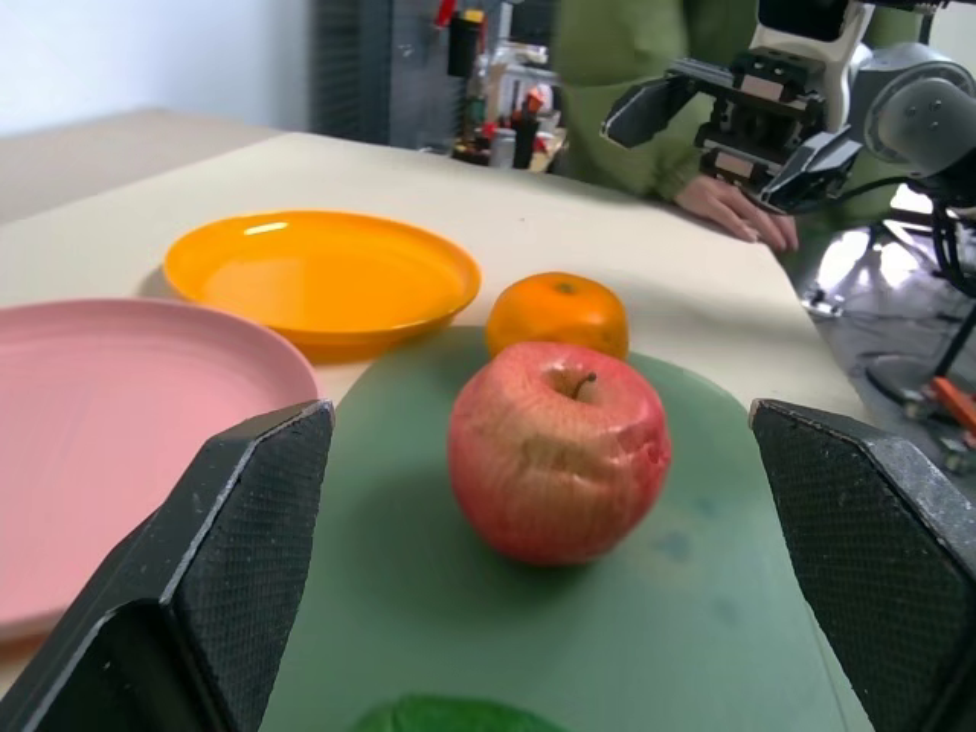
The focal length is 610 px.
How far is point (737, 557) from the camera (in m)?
0.240
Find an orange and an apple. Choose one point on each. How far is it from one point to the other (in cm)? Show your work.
Orange: at (554, 305), depth: about 29.9 cm
Apple: at (557, 433), depth: about 18.7 cm
Offset in the image plane: about 5.3 cm
Depth offset = 29.9 - 18.7 = 11.2 cm
Straight-line distance = sqrt(offset in the image plane^2 + depth offset^2) = sqrt(5.3^2 + 11.2^2) = 12.4 cm
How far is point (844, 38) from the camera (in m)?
0.264
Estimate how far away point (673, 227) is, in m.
0.644
